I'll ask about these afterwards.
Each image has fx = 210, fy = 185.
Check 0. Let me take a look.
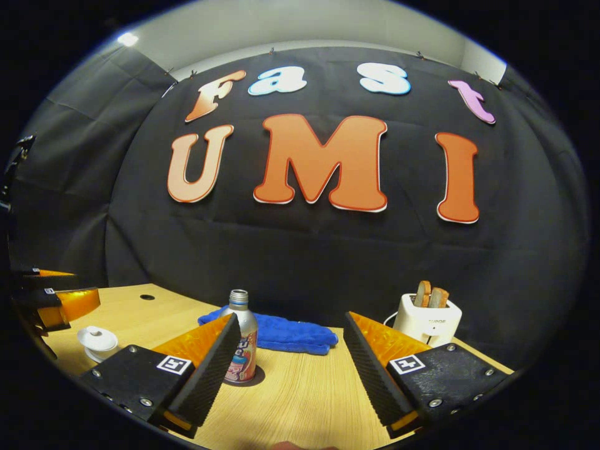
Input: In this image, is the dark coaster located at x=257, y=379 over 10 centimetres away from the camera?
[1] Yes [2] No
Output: 1
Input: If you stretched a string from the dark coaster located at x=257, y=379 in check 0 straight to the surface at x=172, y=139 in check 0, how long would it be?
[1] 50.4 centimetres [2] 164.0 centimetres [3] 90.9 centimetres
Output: 3
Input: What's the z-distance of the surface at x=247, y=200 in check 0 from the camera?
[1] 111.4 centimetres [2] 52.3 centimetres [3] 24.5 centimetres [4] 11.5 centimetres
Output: 2
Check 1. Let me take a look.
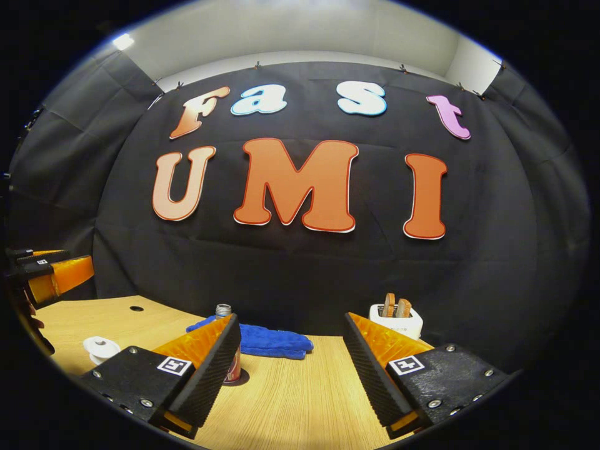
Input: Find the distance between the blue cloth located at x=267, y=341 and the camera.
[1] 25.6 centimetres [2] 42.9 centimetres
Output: 2
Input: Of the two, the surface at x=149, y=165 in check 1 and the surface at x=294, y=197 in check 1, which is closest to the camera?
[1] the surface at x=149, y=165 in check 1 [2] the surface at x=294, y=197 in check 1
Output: 2
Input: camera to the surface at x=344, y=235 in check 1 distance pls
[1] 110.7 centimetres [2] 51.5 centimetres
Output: 2
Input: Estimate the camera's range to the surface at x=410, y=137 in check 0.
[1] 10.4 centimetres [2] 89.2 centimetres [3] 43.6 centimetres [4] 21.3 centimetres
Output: 3
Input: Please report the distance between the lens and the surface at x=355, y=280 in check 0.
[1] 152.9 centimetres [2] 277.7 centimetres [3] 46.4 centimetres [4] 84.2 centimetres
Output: 3
